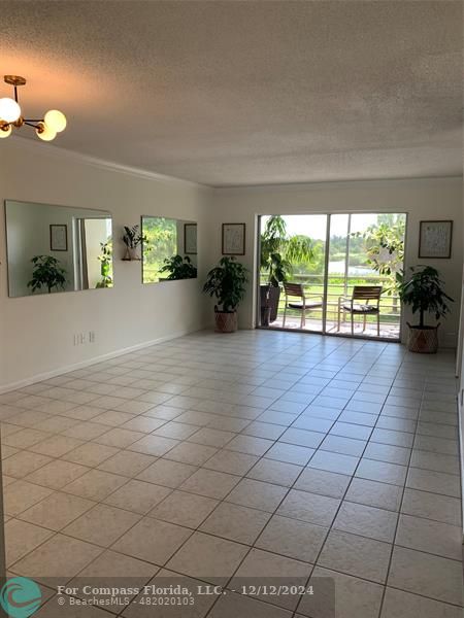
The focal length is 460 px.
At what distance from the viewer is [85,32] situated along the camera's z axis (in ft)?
6.97

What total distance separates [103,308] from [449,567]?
14.5ft

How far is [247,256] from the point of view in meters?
7.59

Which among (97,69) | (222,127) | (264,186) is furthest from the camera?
(264,186)

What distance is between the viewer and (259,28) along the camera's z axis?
2051 mm

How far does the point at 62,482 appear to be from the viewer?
8.80ft

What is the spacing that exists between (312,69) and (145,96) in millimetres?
1102

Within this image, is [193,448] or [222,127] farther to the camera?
[222,127]

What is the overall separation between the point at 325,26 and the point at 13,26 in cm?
137

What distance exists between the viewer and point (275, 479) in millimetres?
2736

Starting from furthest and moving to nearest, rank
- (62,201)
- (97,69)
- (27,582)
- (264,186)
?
(264,186) > (62,201) > (97,69) > (27,582)

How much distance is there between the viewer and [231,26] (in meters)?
2.04

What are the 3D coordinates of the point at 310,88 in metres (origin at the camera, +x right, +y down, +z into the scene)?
(0.48, -1.33, 2.80)

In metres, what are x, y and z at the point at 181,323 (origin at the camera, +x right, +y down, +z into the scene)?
(-0.77, 0.23, 7.17)

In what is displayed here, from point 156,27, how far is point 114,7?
210 mm

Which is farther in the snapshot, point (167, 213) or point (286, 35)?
point (167, 213)

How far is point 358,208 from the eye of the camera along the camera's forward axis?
22.2 ft

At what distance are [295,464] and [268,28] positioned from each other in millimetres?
2399

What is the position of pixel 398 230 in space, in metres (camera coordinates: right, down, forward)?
(2.53, -1.20, 7.06)

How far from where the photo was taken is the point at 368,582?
192 cm

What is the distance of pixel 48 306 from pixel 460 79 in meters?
4.00

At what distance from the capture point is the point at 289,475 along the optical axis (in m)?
2.79

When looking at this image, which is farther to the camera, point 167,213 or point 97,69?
point 167,213
